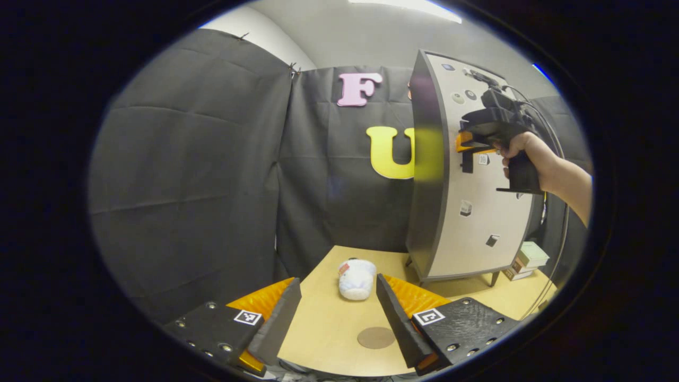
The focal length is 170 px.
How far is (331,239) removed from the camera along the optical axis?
3.025ft

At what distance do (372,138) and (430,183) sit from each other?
1.573 feet

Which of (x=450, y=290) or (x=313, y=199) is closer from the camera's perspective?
(x=450, y=290)

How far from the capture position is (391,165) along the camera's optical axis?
2.611ft

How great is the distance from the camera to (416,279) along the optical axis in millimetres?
551

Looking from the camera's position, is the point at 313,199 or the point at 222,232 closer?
the point at 222,232

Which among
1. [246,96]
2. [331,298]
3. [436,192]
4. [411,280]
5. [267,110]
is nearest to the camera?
[436,192]

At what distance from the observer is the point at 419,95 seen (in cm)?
47.7

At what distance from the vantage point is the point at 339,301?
442mm

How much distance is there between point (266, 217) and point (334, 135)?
62.1 cm

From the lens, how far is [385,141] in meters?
0.803

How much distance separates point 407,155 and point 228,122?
894 mm

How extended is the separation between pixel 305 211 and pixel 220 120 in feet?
2.307

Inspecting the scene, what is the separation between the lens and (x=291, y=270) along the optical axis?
1025mm

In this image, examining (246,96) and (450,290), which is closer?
(450,290)

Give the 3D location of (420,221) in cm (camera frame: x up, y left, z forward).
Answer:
(-10.7, -27.3, 50.9)

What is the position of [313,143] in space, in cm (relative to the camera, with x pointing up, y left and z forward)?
(30.9, 13.9, 88.4)

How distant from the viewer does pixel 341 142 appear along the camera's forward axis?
0.859 m

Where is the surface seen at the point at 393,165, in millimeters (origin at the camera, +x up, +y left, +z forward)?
(156, -270, 793)

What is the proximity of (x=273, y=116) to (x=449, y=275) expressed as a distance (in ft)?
3.802

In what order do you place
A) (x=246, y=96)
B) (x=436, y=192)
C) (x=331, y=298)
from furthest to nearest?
(x=246, y=96) > (x=331, y=298) > (x=436, y=192)

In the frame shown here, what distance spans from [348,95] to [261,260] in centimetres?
118.8

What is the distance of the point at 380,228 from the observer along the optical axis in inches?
33.69
